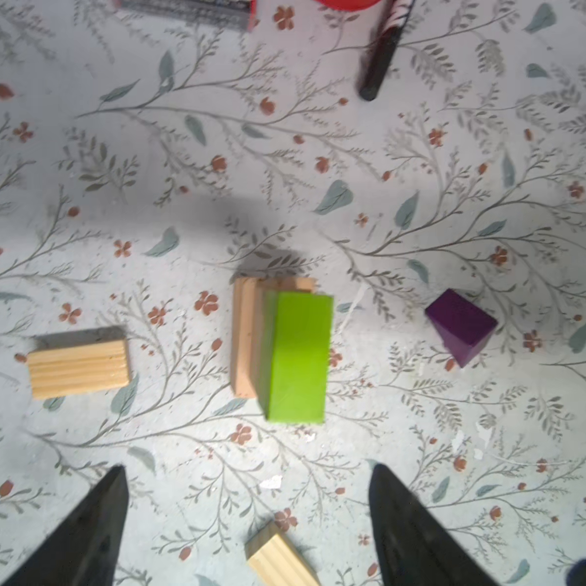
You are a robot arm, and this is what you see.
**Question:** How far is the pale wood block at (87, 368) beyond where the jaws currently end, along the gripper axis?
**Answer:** 11.5 cm.

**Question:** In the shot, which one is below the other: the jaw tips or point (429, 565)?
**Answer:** Point (429, 565).

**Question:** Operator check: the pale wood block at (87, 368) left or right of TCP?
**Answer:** Left.

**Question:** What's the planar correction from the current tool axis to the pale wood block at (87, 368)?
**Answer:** Left by 10.3 cm / down by 5.0 cm.

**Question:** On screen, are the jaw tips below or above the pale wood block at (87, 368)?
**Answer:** Below.

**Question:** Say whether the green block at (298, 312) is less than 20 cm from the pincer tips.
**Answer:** Yes.

